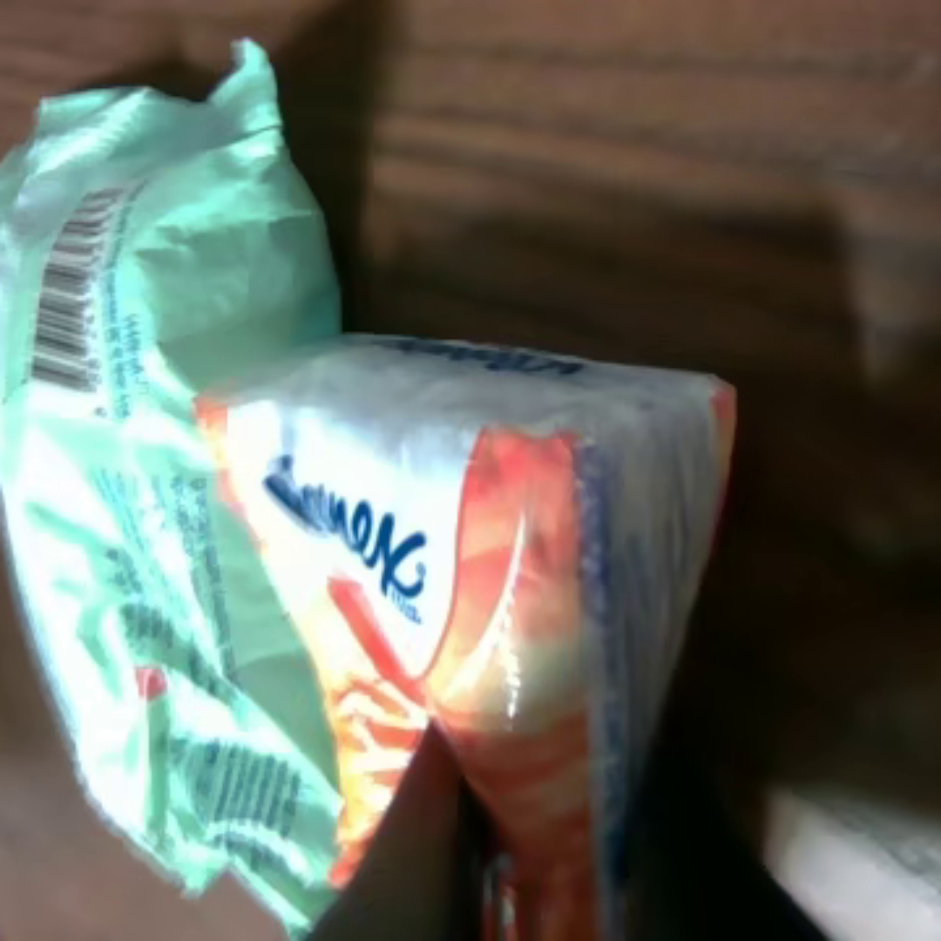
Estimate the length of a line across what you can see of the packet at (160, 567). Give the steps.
Physical size ~ 11.7 cm
Opposite edges: (158, 95), (162, 872)
Size in the image = sqrt((162 - 158)**2 + (872 - 95)**2) = 777 px
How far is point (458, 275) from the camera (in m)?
0.094
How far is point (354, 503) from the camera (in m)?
0.073
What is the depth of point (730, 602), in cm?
8.6
